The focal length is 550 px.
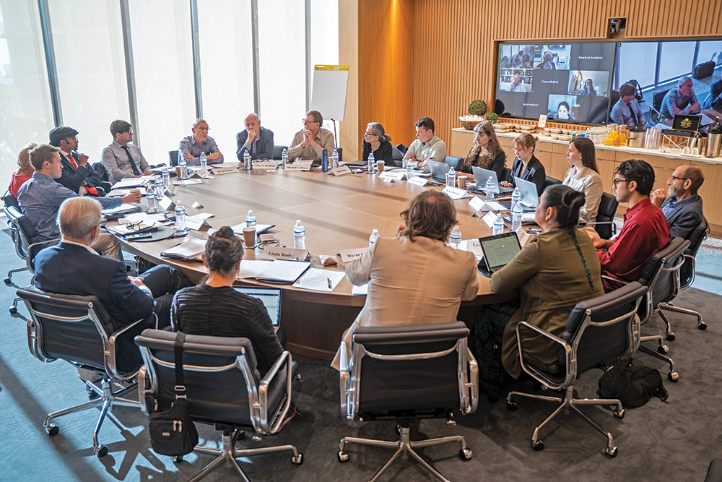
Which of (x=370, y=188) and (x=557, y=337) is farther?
(x=370, y=188)

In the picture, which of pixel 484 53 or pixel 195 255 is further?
pixel 484 53

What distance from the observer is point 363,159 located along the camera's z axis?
7219 mm

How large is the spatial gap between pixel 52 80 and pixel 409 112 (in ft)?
18.9

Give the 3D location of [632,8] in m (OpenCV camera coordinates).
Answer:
(3.49, -2.99, 7.09)

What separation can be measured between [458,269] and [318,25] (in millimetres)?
8289

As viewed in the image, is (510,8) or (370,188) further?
(510,8)

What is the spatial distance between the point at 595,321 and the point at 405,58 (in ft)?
26.6

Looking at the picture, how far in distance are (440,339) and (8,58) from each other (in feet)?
23.7

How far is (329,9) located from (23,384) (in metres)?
8.07

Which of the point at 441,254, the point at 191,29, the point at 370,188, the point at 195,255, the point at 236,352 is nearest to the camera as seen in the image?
the point at 236,352

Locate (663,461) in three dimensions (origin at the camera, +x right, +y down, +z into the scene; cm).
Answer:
(156, 113, 284)

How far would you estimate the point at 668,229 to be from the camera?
3.60 m

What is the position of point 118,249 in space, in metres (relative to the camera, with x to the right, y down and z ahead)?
(-2.02, 0.07, 4.59)

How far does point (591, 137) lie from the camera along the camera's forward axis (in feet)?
24.3

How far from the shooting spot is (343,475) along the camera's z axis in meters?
2.74

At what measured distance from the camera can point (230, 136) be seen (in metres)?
9.09

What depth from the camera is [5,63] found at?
6953 millimetres

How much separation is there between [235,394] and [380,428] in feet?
3.64

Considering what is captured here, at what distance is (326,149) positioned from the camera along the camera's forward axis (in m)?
7.01

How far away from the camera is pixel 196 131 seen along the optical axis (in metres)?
6.68

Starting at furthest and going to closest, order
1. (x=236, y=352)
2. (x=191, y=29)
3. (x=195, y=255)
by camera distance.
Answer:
(x=191, y=29) → (x=195, y=255) → (x=236, y=352)

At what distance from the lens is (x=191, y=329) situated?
94.0 inches
